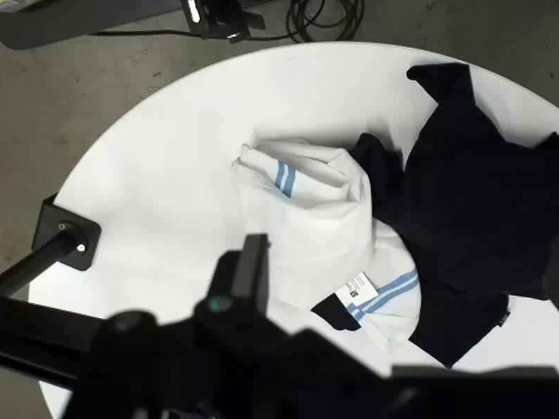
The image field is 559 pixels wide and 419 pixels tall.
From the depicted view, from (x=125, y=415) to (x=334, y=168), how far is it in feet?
1.731

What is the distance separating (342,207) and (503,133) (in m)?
0.201

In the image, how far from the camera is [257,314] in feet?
0.378

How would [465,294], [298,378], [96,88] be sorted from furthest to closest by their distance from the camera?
[96,88], [465,294], [298,378]

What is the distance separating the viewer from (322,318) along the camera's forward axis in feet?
2.272

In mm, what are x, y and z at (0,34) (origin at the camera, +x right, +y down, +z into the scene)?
(-262, -165, 496)

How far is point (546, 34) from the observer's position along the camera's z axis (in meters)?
1.171

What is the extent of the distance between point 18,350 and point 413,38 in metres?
1.081

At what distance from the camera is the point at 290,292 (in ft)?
2.160

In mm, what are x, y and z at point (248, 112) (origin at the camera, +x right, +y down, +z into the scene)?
(-39, -123, 646)

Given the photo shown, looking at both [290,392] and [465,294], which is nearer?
[290,392]

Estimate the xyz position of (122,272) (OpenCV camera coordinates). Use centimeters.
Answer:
(-22.6, 9.0, 76.0)

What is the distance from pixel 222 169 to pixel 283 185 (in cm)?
10.6

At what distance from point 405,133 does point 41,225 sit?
0.521 metres

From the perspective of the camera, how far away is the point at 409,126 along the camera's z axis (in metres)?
0.615

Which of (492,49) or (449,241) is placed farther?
(492,49)

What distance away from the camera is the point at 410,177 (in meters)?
0.570

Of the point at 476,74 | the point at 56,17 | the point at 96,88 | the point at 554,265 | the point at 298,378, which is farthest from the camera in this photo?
the point at 96,88

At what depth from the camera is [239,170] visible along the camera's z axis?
0.635 meters

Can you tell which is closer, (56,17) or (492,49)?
(56,17)

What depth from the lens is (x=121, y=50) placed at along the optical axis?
4.746ft

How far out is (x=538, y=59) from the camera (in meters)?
1.190

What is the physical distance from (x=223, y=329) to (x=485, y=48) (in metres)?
1.279
